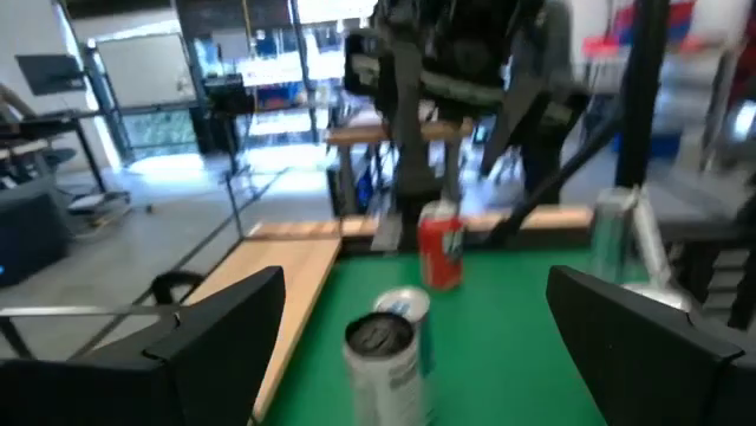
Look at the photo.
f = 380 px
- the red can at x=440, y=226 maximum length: 13.3 centimeters
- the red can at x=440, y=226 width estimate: 6.1 centimeters
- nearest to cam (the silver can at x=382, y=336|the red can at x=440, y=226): the silver can
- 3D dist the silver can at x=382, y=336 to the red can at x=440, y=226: 27.1 centimeters
